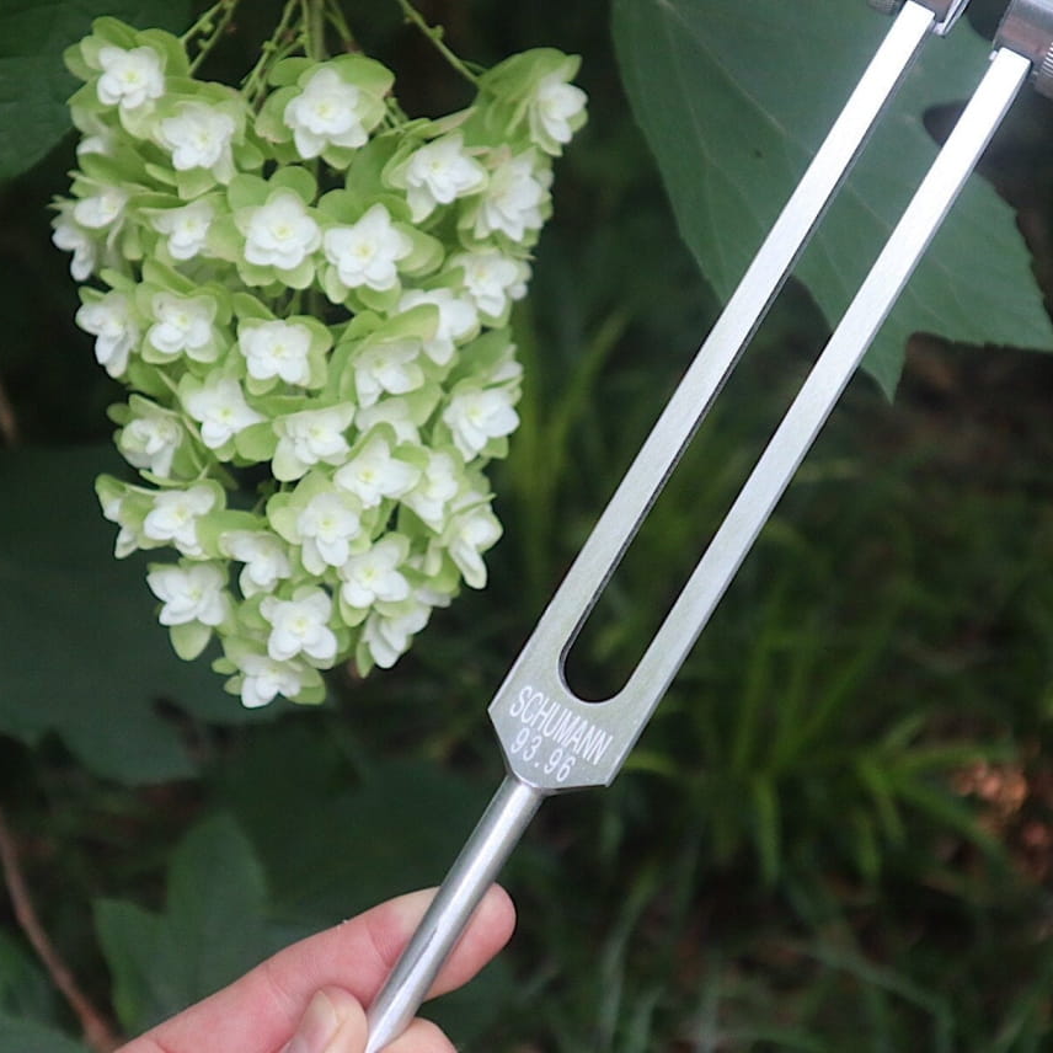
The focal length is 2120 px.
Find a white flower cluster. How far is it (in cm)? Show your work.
Location: (304, 340)
Edge pixels: (304, 59), (304, 699)
Apparent span = 699 − 59 = 640 px
Physical span ≈ 10.8 cm
Distance from the camera = focal length × physical span / apparent span = 2120 × 10.8 / 640 = 35.8 cm
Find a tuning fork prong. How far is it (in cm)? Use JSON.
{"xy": [918, 4], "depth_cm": 35.3}
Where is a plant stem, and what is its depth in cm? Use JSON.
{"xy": [407, 10], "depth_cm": 37.2}
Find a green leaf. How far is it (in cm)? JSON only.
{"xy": [775, 107], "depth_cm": 41.4}
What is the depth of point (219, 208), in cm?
35.2
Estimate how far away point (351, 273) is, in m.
0.348
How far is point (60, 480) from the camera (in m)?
0.520
